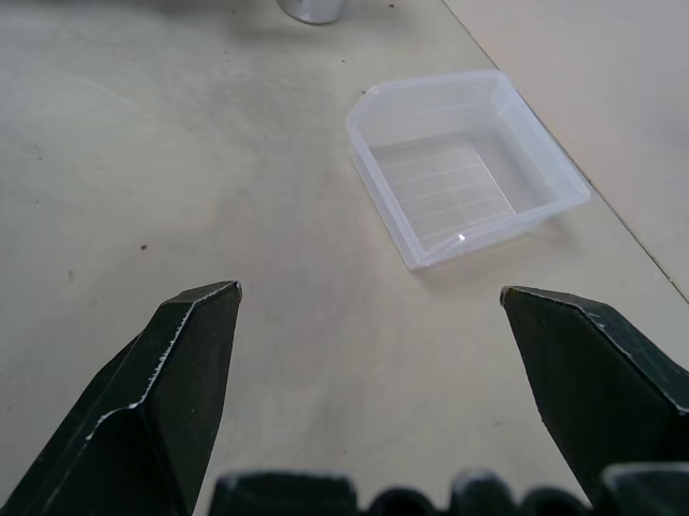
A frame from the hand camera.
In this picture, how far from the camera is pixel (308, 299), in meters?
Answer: 0.217
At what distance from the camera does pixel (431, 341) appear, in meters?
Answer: 0.220
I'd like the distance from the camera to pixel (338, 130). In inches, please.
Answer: 10.9
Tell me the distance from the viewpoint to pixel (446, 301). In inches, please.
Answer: 9.2
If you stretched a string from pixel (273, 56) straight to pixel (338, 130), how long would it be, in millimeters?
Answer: 76
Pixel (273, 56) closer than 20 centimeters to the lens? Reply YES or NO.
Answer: NO.
